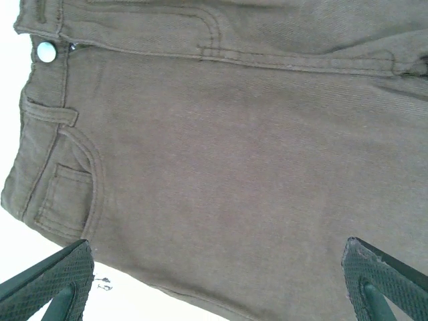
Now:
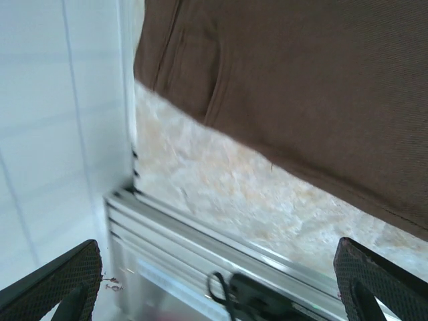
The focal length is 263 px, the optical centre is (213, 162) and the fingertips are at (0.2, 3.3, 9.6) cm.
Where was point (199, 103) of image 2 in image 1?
[72, 233]
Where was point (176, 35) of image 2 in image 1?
[49, 169]
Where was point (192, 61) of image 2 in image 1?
[65, 193]
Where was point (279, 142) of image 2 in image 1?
[153, 265]
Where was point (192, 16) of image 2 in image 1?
[67, 154]
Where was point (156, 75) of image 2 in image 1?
[26, 205]
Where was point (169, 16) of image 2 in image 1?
[44, 152]
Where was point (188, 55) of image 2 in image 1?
[61, 187]
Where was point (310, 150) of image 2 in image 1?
[180, 270]
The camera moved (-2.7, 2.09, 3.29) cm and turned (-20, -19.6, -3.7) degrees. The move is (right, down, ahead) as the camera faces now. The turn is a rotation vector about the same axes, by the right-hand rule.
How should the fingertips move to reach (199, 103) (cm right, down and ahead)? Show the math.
In image 1: (72, 233)
Lens distortion: small
Without the rotation = (72, 233) rotated by (20, 19.6, 3.7) degrees = (175, 131)
Parallax in y = 131 - 103 = 28 px
Pixels from centre = 131 - 162 = -31 px
Depth = (focal length * move down - pixels from centre * move ahead) / parallax = (263 * 2.09 - (-31) * 3.29) / 28 = (549.67 - (-101.99)) / 28 = 651.66 / 28 = 23.3 cm
Right of the camera = (x - centre x) * depth / focal length = (199 - 213) * 23.3 / 263 = -1.2 cm
Down from the camera = (y - centre y) * depth / focal length = (103 - 162) * 23.3 / 263 = -5.2 cm
From the fingertips = (right, down, depth) - fingertips = (-1.2, -5.2, 23.3) - (0.2, 3.3, 9.6) = (-1.4, -8.5, 13.7) cm
Between the fingers? no
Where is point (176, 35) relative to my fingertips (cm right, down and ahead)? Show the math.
In image 1: (49, 169)
Lens distortion: small
Without the rotation = (49, 169) rotated by (20, 19.6, 3.7) degrees = (153, 72)
Parallax in y = 72 - 35 = 37 px
Pixels from centre = 72 - 162 = -90 px
Depth = (focal length * move down - pixels from centre * move ahead) / parallax = (263 * 2.09 - (-90) * 3.29) / 37 = (549.67 - (-296.1)) / 37 = 845.77 / 37 = 22.9 cm
Right of the camera ≈ -3.3 cm
Down from the camera ≈ -11.2 cm
From the fingertips = (right, down, depth) - fingertips = (-3.3, -11.2, 22.9) - (0.2, 3.3, 9.6) = (-3.5, -14.5, 13.3) cm
Between the fingers? no
